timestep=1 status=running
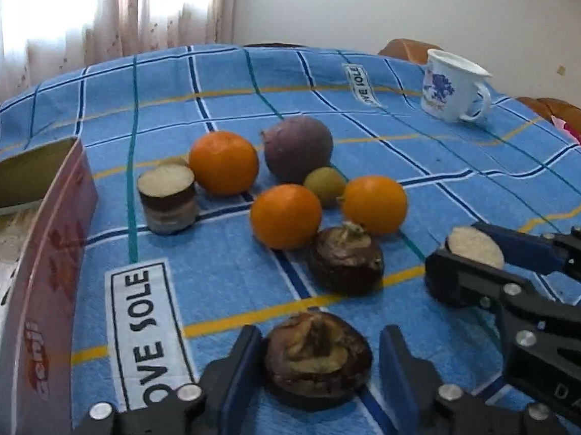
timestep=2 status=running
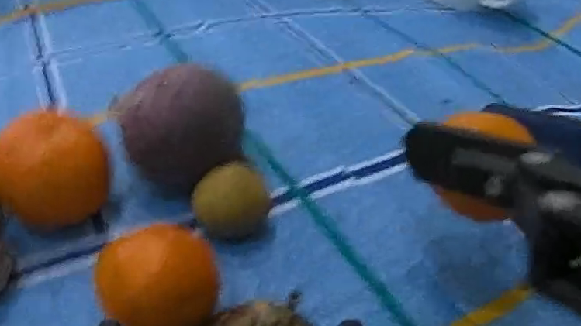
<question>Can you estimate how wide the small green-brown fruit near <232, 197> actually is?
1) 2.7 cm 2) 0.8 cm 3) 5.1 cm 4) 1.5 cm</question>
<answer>1) 2.7 cm</answer>
